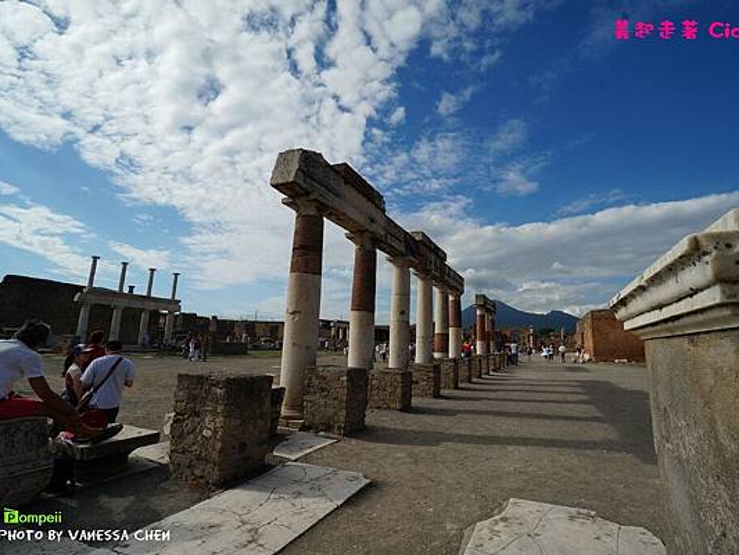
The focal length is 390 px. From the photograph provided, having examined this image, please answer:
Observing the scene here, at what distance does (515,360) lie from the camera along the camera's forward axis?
28161 mm

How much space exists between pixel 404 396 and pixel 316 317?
111 inches

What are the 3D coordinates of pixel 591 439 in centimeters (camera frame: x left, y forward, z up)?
(-357, 619, -260)

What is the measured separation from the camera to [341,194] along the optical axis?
26.4ft

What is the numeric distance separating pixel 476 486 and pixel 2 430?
431 cm

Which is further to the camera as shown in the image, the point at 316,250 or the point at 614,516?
the point at 316,250

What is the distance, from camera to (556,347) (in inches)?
1833

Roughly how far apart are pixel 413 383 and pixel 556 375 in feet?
35.8

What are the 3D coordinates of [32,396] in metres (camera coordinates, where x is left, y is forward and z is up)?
(7.18, 8.64, -2.54)

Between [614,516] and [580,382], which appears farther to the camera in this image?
[580,382]

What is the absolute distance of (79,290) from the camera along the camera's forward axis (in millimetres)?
32086

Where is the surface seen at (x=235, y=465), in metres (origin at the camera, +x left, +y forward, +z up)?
(1.39, 4.13, -1.96)

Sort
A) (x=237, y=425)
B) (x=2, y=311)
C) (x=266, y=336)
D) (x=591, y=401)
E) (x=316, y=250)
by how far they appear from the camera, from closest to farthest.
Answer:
(x=237, y=425) < (x=316, y=250) < (x=591, y=401) < (x=2, y=311) < (x=266, y=336)

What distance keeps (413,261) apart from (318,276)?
4884mm

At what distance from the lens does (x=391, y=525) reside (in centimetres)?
326

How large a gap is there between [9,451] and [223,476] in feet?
5.70

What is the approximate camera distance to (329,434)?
20.5 feet

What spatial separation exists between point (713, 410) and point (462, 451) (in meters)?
4.68

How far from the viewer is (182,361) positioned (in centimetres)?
2161

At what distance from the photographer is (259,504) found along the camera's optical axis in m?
3.58

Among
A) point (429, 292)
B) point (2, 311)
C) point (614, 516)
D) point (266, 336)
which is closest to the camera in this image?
point (614, 516)

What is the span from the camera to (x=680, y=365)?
1.41 metres
